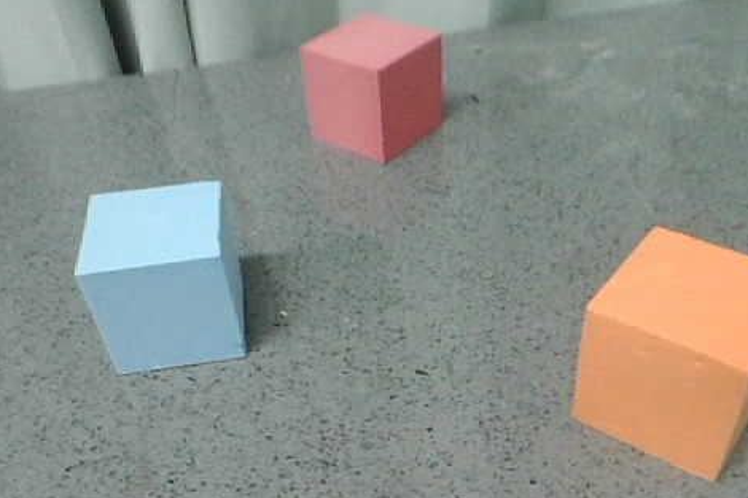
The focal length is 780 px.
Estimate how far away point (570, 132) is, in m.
0.49
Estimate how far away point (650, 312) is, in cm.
28.0
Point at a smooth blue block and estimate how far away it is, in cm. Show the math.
Location: (159, 277)
Endpoints: (147, 189), (170, 366)
Apparent size = √((170 − 147)² + (366 − 189)²) = 178 px
Physical size ≈ 8.2 cm
Distance from the camera = focal length × physical size / apparent size = 780 × 8.2 / 178 = 35.9 cm
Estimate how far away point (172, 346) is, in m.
0.36
